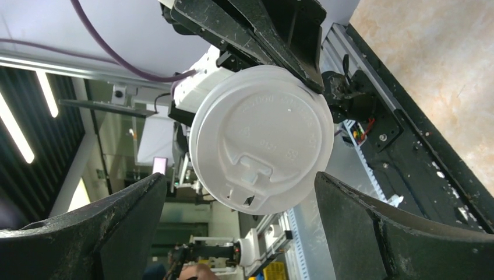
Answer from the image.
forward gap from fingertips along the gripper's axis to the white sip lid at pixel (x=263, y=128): 1.6 centimeters
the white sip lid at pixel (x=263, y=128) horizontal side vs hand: right
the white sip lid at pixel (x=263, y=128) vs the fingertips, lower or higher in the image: higher
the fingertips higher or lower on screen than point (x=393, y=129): lower
